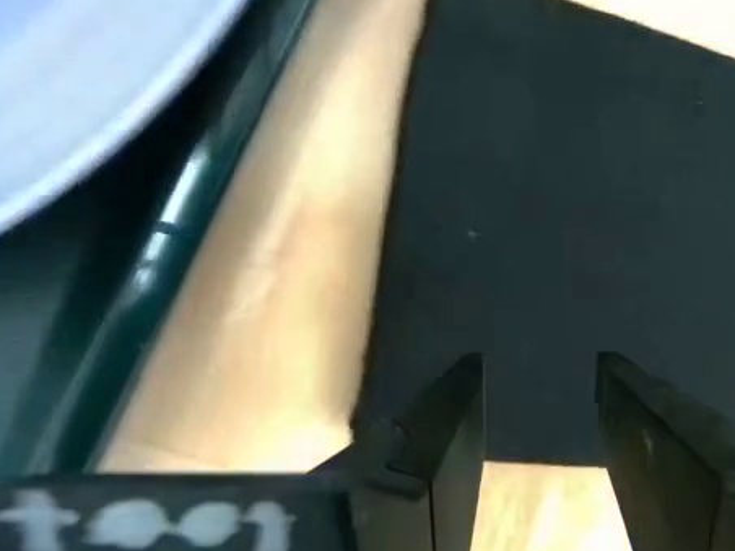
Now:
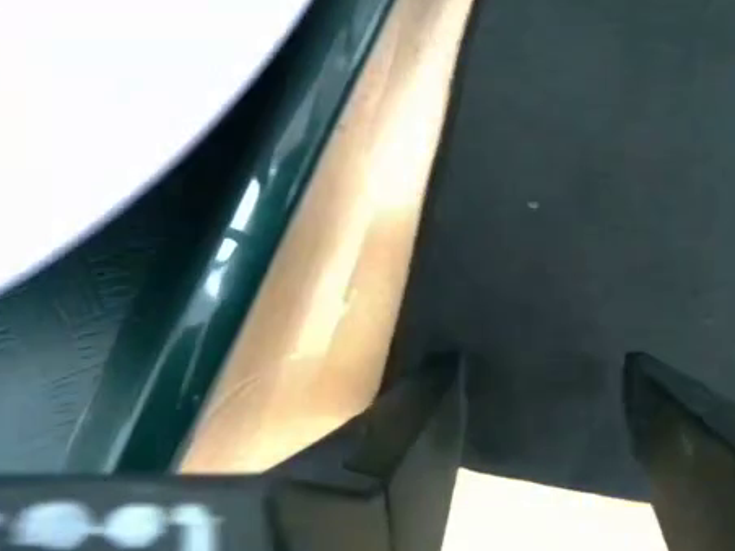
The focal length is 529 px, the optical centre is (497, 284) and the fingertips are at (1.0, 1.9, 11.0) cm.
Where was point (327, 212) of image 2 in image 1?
[256, 197]
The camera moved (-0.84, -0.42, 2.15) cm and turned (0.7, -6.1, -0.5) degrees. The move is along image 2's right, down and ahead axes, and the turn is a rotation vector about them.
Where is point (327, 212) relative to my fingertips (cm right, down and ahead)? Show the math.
Same point in image 1: (256, 197)
Lens distortion: small
With the camera's turn undone = (256, 197) rotated by (-0.7, 6.1, 0.5) degrees = (322, 205)
Shift in y = 205 - 212 = -7 px, too small to triangulate
Estimated depth ~ 9.4 cm
Right of the camera = (x - centre x) * depth / focal length = (327 - 497) * 9.4 / 529 = -3.0 cm
Down from the camera = (y - centre y) * depth / focal length = (212 - 284) * 9.4 / 529 = -1.3 cm
Offset = (right, down, depth) - fingertips = (-3.0, -1.3, 9.4) - (1.0, 1.9, 11.0) = (-4.0, -3.2, -1.6) cm
Between the fingers? no
